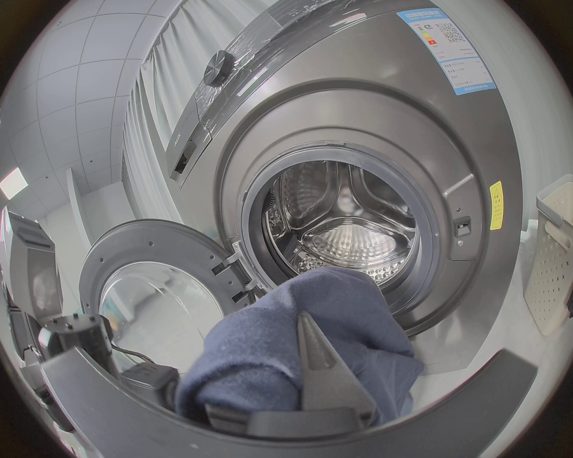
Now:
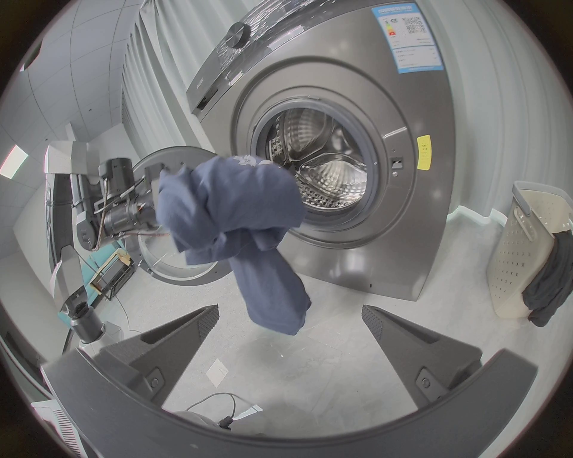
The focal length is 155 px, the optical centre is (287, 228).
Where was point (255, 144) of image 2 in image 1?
[247, 218]
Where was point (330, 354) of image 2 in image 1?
out of view
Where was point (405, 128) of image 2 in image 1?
[471, 175]
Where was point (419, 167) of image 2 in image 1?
[492, 228]
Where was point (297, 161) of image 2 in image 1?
[298, 229]
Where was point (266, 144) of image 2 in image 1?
[262, 216]
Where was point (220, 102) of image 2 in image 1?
[201, 162]
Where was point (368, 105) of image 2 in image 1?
[420, 147]
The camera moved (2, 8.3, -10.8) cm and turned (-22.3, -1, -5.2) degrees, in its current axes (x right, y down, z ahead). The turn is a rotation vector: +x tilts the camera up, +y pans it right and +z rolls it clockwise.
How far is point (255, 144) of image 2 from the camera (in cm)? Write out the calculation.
Same point in image 1: (247, 218)
Lens distortion: too large to triangulate
Depth by eye ≈ 35.1 cm
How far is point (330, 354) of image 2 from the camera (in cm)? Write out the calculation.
Same point in image 1: out of view, so can't triangulate
Depth by eye ≈ 39.4 cm
